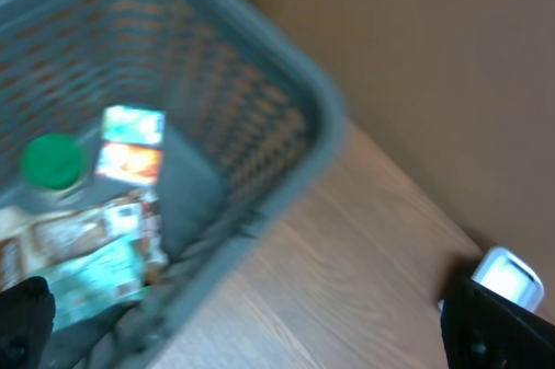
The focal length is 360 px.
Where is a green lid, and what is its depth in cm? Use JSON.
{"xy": [53, 160], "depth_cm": 41.4}
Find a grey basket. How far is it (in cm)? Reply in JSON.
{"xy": [1, 72], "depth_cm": 34.0}
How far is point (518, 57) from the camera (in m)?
0.46
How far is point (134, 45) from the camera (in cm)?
44.6
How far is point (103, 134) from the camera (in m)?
0.53
